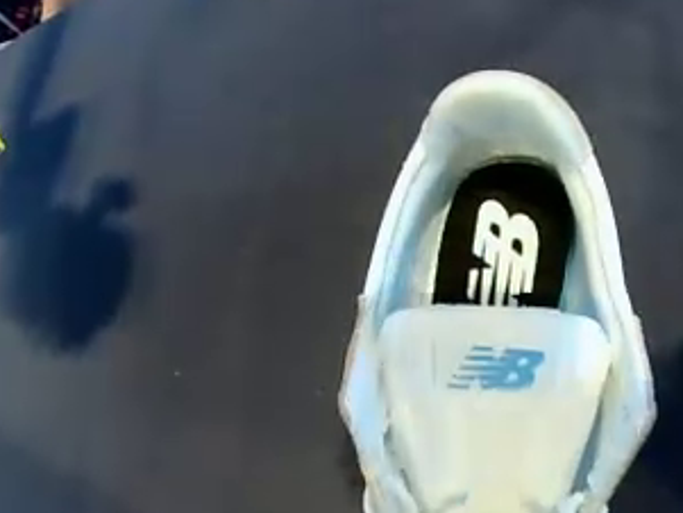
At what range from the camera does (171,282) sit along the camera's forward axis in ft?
1.027

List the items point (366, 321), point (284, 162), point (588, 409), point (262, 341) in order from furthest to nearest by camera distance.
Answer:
1. point (284, 162)
2. point (262, 341)
3. point (366, 321)
4. point (588, 409)

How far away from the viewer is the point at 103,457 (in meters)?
0.309

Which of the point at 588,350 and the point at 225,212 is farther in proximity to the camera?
the point at 225,212

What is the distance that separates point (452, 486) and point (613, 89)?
24.2cm

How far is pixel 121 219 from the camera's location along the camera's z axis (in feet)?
1.143

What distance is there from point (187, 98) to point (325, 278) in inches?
7.91

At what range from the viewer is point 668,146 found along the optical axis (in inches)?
8.82

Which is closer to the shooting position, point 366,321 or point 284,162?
point 366,321

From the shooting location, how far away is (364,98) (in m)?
0.295

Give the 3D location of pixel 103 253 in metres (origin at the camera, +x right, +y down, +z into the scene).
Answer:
(-0.190, -0.014, 0.348)

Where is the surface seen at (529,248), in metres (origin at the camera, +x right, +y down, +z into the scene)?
(0.070, -0.004, 0.171)

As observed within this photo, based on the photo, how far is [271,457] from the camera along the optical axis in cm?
25.9

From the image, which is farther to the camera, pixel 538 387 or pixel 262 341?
pixel 262 341

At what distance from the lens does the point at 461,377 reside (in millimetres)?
138

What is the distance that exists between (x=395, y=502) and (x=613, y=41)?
0.290 m

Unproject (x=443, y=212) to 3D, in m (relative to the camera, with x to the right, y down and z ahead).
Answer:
(0.038, -0.017, 0.183)

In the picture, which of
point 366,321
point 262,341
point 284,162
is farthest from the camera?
point 284,162

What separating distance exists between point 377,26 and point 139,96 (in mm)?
210

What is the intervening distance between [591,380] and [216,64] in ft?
1.141

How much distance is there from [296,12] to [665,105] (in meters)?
0.268

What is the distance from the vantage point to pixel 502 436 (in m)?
0.130

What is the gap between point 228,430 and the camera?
10.74 inches
